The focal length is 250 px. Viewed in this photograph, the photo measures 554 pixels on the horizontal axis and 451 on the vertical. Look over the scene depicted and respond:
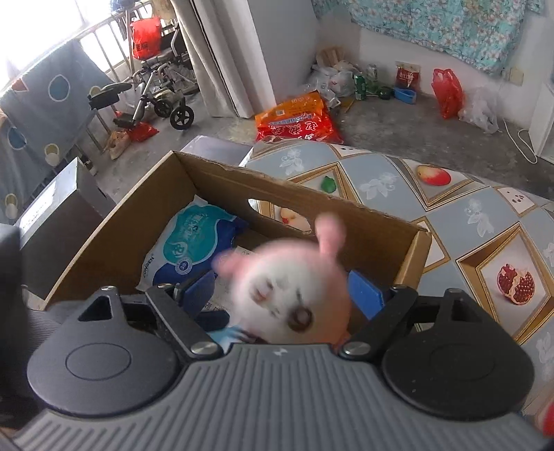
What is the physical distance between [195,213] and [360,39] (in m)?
1.550

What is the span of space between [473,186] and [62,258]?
4.330 ft

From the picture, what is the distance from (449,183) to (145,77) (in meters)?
1.886

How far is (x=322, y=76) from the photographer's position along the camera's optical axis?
4.534ft

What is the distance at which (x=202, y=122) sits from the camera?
156.8 centimetres

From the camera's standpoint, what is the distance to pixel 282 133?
1274mm

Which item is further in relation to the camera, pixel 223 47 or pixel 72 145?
pixel 72 145

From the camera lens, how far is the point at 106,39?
1.465 m

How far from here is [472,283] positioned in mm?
240

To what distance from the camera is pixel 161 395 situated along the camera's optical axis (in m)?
0.042

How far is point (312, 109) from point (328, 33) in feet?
2.009

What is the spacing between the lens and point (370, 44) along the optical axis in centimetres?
128.0

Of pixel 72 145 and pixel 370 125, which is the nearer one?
pixel 370 125

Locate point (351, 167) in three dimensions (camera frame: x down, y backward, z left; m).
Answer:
(-0.070, -0.394, -0.110)

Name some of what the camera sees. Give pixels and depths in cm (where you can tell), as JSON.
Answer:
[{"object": "fruit-patterned cloth", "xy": [450, 215], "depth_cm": 30.4}, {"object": "wheelchair", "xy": [156, 93]}, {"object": "orange-red sack", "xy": [298, 118], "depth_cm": 129.7}, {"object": "open cardboard box", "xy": [215, 170], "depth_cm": 29.0}, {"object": "grey case", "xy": [52, 215]}]

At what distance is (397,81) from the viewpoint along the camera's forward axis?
1361mm

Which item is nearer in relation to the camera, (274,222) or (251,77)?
(274,222)

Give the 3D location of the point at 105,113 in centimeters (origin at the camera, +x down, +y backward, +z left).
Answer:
(-81.8, -169.3, 146.3)
